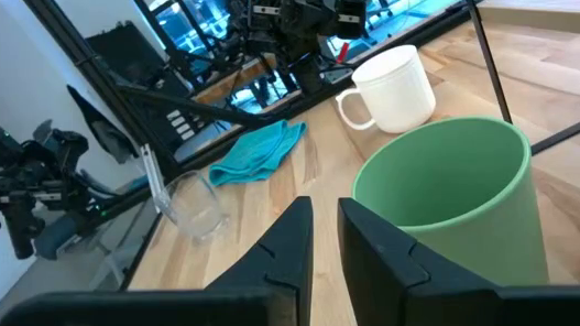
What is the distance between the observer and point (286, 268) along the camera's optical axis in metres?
0.064

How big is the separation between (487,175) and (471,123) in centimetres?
2.8

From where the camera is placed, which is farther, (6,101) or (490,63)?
(6,101)

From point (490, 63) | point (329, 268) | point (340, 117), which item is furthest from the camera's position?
point (340, 117)

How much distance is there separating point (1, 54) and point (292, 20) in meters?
3.817

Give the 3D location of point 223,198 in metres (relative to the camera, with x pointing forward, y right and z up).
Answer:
(0.594, -0.108, -0.058)

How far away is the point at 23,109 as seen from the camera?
11.162ft

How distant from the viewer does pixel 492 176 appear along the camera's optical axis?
0.595 feet

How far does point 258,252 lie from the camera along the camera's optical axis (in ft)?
0.231

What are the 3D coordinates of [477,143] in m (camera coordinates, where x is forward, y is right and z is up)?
(0.183, 0.097, 0.010)

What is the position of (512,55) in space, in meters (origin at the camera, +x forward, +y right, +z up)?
(0.484, 0.311, 0.150)

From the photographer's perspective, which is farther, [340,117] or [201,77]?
[201,77]

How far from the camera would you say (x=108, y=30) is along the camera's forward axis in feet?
12.130

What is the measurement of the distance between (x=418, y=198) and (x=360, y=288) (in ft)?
0.434

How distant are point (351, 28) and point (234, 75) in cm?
125.1

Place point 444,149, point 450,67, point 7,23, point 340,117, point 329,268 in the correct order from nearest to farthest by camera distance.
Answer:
point 444,149, point 329,268, point 450,67, point 340,117, point 7,23

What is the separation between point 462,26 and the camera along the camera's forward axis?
669mm

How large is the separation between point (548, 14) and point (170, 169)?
734mm

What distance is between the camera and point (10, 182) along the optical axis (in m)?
0.702

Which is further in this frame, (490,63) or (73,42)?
(73,42)

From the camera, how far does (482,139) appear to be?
17.9 cm

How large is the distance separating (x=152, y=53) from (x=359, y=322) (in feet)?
13.305

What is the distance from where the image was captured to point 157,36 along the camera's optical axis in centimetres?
397.5
